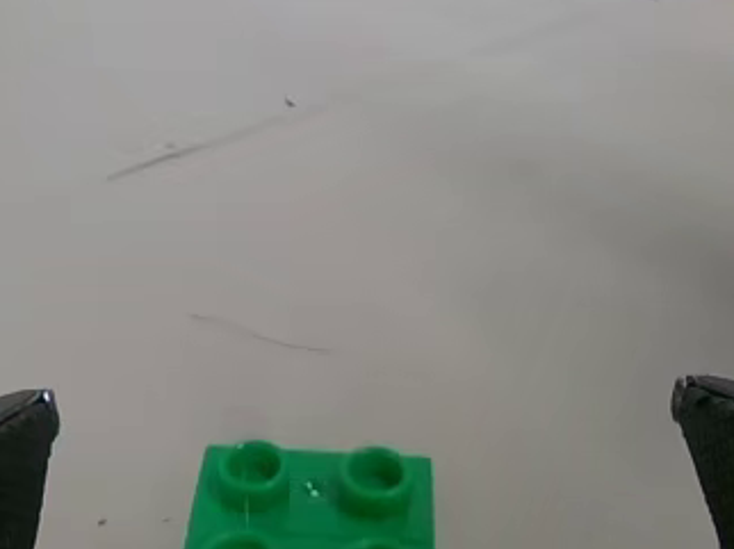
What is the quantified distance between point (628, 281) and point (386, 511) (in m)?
0.133

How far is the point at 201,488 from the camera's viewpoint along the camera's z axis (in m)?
0.118

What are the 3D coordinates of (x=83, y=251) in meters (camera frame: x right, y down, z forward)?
(-0.074, -0.006, 0.232)

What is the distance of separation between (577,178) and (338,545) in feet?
0.610

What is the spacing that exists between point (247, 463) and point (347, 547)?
0.068ft

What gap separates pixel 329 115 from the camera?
30.8 centimetres

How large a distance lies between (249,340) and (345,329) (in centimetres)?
2.2

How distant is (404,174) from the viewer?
10.76 inches

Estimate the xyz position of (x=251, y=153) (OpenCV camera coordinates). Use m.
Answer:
(-0.036, -0.037, 0.282)

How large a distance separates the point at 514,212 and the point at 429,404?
87 mm

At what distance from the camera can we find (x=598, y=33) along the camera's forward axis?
0.386m

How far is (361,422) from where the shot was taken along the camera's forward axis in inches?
7.12

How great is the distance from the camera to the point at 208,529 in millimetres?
112

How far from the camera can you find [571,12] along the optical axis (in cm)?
40.9

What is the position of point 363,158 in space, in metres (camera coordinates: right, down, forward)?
(-0.001, -0.035, 0.281)

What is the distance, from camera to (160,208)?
0.253 metres

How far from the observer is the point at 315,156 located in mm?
282
